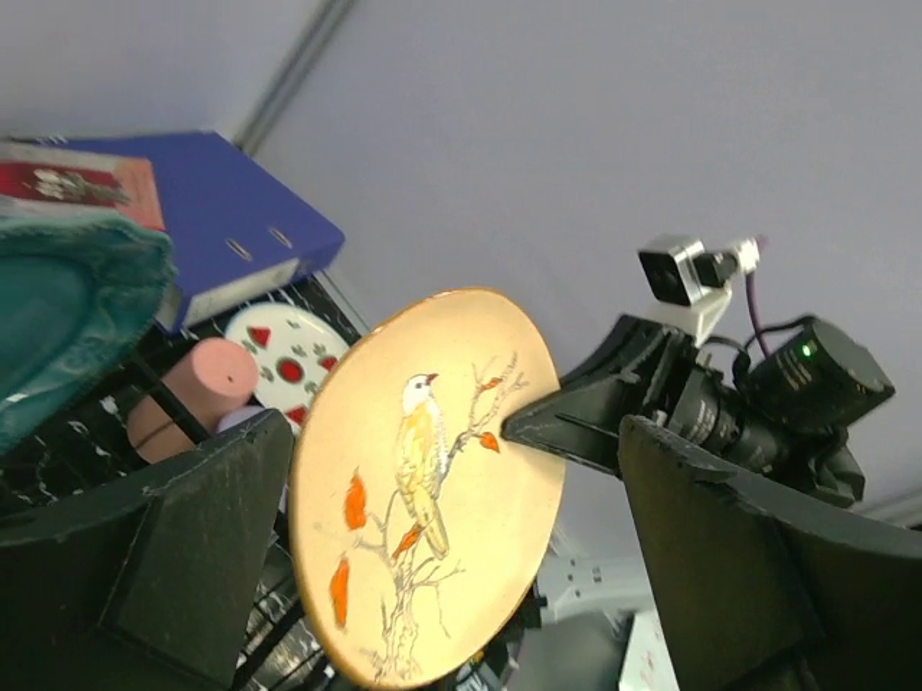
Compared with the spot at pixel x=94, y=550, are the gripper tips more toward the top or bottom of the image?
Top
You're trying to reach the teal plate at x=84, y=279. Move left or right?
Left
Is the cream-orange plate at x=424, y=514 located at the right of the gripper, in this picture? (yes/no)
No
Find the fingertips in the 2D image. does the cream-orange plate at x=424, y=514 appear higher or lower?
Lower
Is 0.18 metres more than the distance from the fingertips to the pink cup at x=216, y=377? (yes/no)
No
